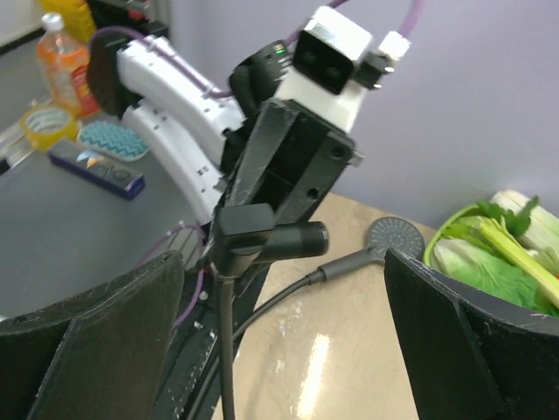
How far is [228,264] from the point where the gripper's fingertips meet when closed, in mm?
28

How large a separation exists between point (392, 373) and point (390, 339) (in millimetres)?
58

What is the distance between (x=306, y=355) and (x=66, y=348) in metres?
0.532

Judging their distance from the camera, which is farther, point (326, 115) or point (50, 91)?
point (50, 91)

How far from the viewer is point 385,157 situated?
2.389 feet

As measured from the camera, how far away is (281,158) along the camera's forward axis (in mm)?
251

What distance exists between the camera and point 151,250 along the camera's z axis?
0.611 m

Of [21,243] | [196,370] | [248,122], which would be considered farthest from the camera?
[21,243]

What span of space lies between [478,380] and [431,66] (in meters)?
0.611

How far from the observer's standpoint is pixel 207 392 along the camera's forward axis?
49.7 cm

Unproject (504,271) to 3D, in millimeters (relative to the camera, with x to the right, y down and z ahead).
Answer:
(355, 91, 553)

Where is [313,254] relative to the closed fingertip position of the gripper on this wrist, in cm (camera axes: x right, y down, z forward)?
(1.6, 0.3, 4.1)

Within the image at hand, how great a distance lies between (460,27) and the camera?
522mm

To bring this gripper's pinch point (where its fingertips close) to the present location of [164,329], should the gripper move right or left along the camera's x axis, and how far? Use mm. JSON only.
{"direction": "left", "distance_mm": 42}

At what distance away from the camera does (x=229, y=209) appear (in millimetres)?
149

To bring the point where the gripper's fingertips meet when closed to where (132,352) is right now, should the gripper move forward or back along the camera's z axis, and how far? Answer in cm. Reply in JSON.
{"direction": "back", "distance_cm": 5.2}

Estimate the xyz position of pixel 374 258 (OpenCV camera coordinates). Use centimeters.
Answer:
(17.2, 8.4, 67.4)

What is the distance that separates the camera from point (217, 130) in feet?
1.260

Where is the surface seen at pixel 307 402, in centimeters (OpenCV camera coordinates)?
(3.1, 28.1, 51.2)

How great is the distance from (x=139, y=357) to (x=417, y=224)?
76.9 cm

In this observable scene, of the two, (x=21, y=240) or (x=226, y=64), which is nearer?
(x=21, y=240)

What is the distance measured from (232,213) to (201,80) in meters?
0.309

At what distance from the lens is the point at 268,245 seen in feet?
0.593

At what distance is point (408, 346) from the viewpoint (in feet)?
0.386

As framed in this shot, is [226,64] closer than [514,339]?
No

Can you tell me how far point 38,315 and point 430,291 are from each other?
102mm

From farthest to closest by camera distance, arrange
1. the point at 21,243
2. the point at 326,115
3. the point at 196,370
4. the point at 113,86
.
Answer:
the point at 21,243 → the point at 196,370 → the point at 113,86 → the point at 326,115
